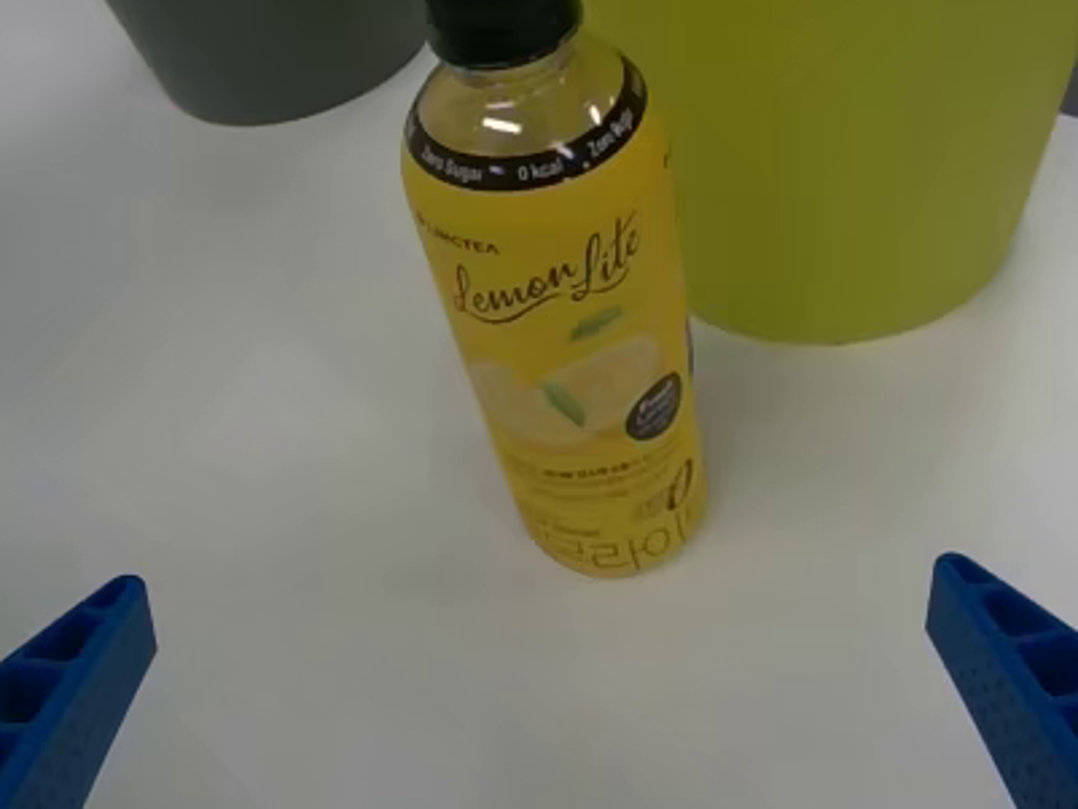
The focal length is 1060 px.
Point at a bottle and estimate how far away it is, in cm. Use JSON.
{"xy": [541, 189], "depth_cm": 22.0}
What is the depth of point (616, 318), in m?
0.25
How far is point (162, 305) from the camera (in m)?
0.46
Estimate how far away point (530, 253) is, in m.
0.23
